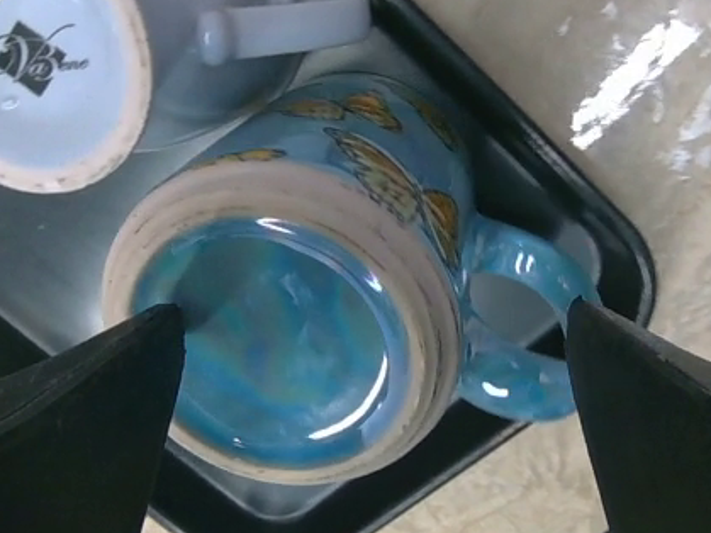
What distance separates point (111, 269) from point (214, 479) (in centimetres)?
20.5

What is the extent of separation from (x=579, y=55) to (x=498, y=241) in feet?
0.244

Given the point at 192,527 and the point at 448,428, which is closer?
the point at 448,428

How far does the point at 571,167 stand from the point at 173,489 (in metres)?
0.231

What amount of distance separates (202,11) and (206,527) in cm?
24.5

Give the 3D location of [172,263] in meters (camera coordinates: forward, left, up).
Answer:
(0.139, 0.038, 0.001)

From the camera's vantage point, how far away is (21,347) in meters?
0.304

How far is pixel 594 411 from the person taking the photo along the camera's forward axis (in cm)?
12.9

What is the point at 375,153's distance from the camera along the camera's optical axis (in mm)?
153

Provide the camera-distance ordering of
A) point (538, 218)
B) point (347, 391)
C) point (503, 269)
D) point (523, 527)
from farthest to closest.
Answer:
point (523, 527) > point (538, 218) > point (503, 269) > point (347, 391)

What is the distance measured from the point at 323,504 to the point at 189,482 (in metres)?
0.064

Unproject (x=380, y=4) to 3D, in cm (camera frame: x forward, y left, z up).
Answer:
(20.1, -0.8, 8.0)

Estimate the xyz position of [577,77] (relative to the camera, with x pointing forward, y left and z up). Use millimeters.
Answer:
(220, -75, 64)

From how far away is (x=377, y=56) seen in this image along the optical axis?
0.745 feet

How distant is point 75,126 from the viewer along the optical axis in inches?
6.18

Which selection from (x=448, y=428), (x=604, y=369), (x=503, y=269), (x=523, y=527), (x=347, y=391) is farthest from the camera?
(x=523, y=527)

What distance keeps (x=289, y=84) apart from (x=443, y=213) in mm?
98

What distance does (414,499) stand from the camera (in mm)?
283

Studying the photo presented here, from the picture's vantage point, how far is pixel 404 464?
0.957 ft

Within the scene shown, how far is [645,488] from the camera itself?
10.5 cm

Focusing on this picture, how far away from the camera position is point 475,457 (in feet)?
0.873

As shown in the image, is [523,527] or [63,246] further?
[523,527]
